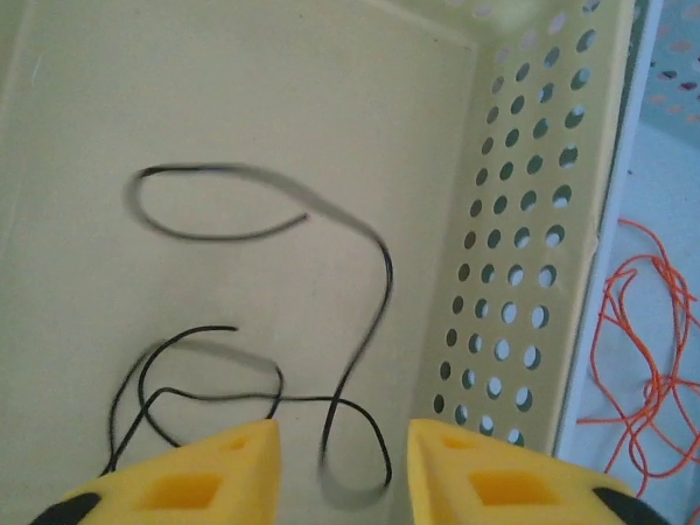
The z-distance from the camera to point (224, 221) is 18.9 cm.
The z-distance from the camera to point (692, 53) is 21.0 cm.
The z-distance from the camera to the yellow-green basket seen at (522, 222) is 18.1 cm.
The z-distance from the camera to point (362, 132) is 21.0 cm.
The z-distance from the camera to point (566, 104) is 17.4 cm.
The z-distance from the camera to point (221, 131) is 18.9 cm.
